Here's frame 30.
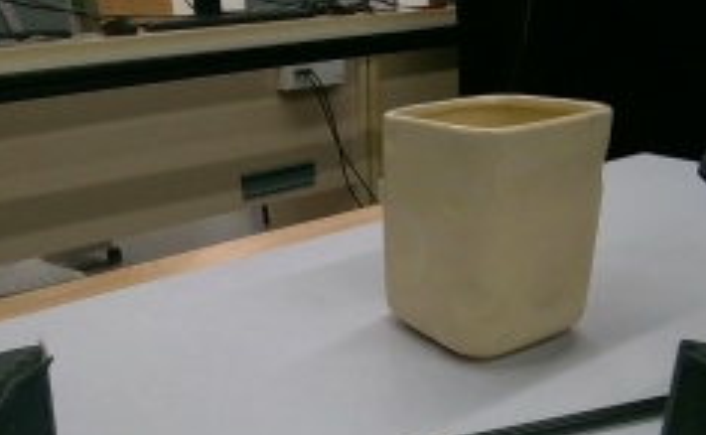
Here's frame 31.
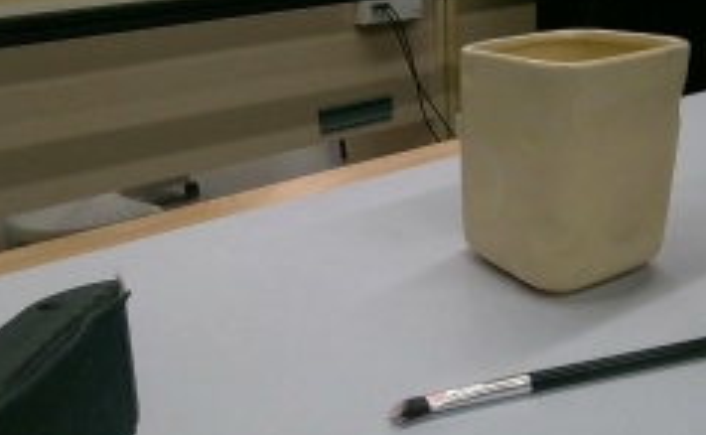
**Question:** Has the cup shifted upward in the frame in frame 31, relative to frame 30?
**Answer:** yes

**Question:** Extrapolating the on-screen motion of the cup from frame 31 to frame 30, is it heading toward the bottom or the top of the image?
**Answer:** the bottom

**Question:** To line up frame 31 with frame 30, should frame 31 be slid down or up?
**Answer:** down

